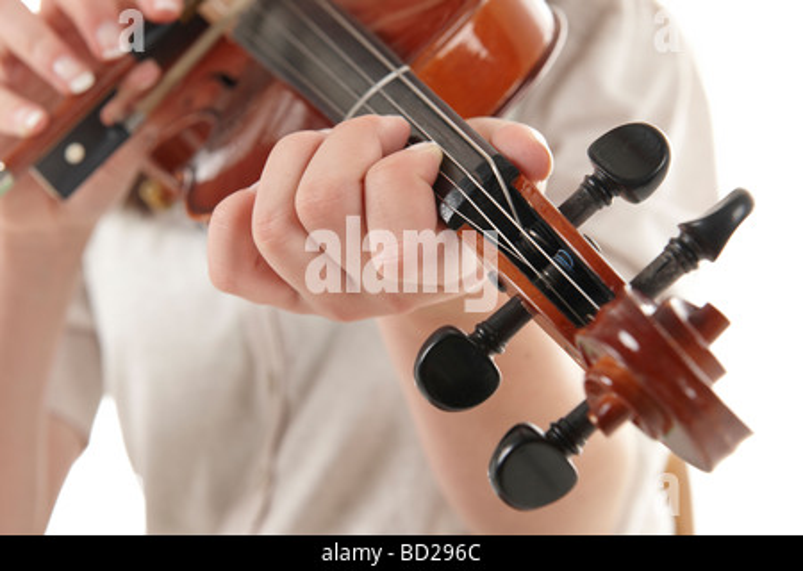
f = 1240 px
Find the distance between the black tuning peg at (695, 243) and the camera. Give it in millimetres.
317
